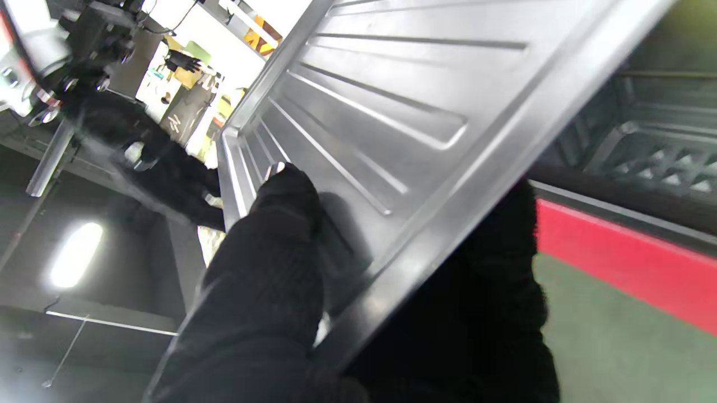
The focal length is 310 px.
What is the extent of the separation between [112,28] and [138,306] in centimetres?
417.5

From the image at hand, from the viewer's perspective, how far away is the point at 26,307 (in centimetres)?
278.2

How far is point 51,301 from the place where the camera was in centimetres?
297.0

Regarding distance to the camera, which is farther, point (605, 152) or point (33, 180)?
point (33, 180)

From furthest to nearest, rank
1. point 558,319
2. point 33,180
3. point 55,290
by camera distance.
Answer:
1. point 55,290
2. point 33,180
3. point 558,319

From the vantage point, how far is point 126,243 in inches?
165.81

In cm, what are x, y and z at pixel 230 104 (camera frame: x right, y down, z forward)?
(-117.1, -105.8, 294.0)

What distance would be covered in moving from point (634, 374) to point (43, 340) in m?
4.16

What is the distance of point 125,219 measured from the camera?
4.55 metres

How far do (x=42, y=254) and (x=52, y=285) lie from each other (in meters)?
0.52

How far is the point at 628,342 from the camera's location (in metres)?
0.42

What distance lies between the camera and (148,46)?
1.08 meters

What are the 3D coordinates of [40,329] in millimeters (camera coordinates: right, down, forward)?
(-2888, 1066, 2777)

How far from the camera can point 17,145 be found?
13.372ft

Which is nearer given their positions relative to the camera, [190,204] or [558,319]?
[190,204]

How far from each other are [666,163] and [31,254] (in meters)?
4.82

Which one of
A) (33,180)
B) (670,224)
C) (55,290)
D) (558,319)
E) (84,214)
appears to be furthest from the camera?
(84,214)

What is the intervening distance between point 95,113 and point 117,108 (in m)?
0.02

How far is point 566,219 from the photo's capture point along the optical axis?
189mm

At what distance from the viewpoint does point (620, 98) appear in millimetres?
306

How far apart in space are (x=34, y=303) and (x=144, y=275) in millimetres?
1143

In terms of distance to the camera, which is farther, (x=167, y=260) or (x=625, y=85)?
(x=167, y=260)

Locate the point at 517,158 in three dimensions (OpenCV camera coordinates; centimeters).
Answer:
(4.4, -1.5, 8.1)
